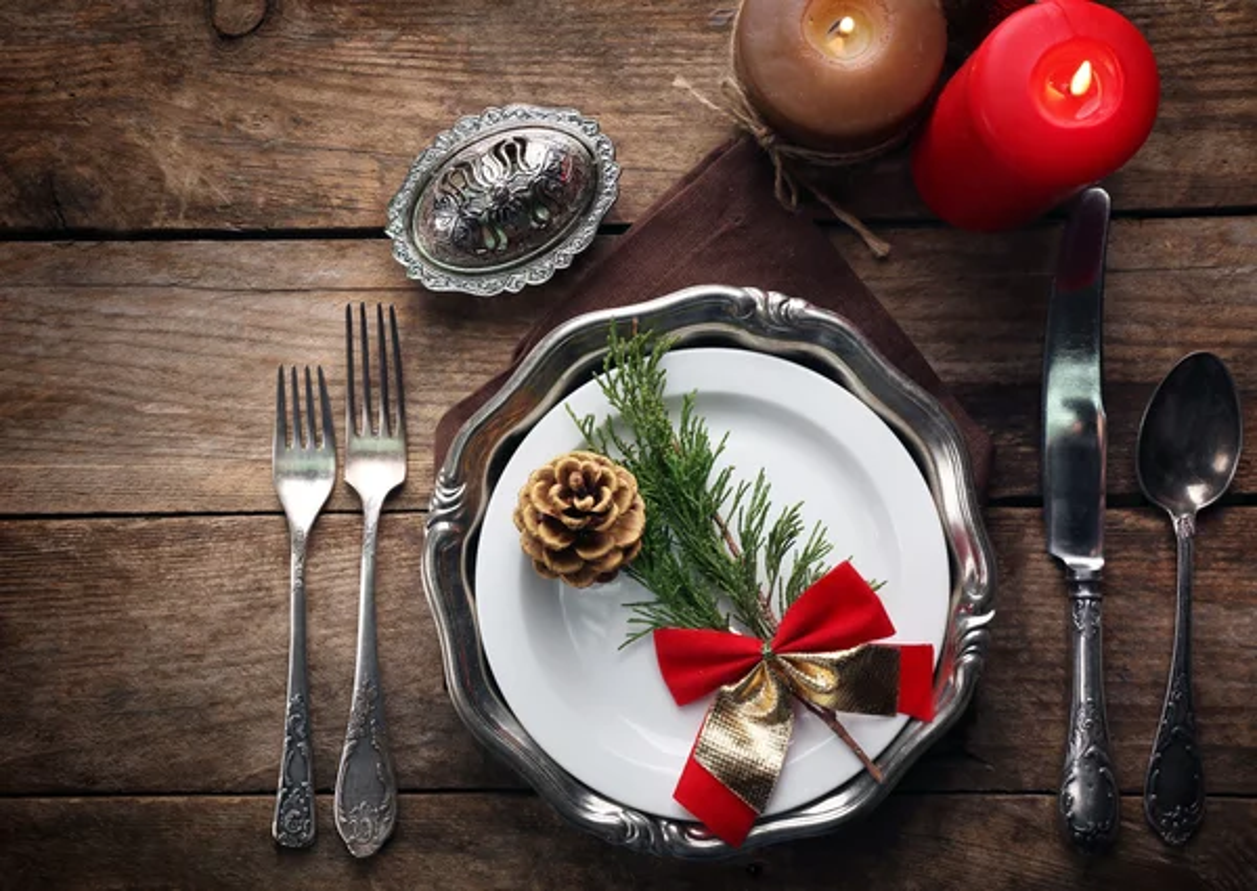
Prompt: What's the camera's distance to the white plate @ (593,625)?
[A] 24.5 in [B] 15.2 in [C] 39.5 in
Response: [A] 24.5 in

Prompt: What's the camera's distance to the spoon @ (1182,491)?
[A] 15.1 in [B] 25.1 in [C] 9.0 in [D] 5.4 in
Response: [B] 25.1 in

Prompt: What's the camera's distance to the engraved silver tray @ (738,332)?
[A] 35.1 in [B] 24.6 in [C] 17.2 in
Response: [B] 24.6 in

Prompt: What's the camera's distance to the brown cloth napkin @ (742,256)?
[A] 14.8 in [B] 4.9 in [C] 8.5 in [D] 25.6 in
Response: [D] 25.6 in

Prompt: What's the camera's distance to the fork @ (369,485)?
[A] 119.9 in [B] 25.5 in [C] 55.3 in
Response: [B] 25.5 in

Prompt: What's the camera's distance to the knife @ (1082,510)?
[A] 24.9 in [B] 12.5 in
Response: [A] 24.9 in

